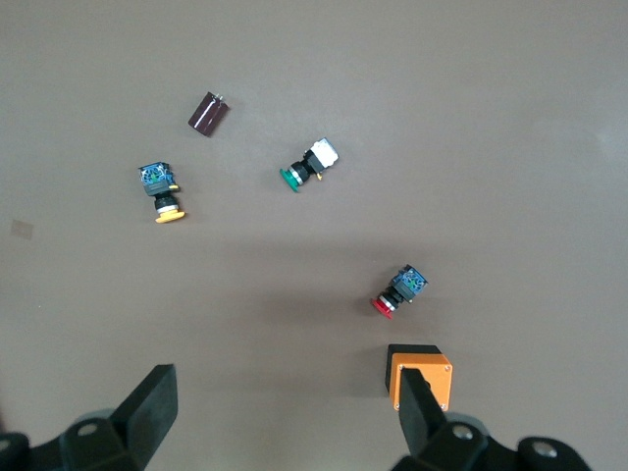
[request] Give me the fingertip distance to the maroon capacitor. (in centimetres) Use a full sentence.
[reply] The straight-line distance between the gripper tips and the maroon capacitor is 42.6 centimetres.
